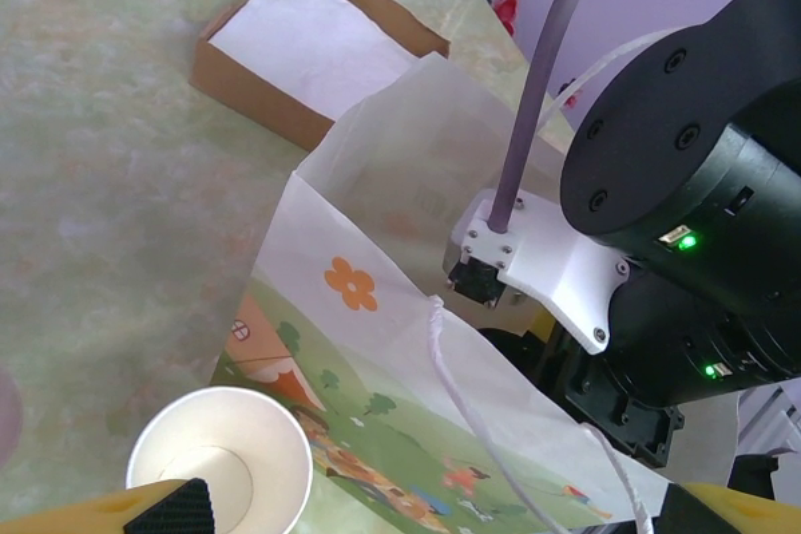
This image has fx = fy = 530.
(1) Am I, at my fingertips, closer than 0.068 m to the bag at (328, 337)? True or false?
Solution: False.
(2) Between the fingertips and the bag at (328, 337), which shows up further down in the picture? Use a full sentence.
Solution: The fingertips are further down in the picture.
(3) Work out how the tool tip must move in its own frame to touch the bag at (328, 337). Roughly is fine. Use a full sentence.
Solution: In the end effector's own frame, reaching the bag at (328, 337) takes a move of 0.05 m to the left, 0.05 m down and 0.13 m forward.
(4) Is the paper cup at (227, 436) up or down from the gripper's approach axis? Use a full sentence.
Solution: In the end effector's frame, the vertical direction toward the paper cup at (227, 436) is down.
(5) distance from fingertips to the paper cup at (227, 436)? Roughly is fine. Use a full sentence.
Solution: The separation between the fingertips and the paper cup at (227, 436) measures 0.28 m.
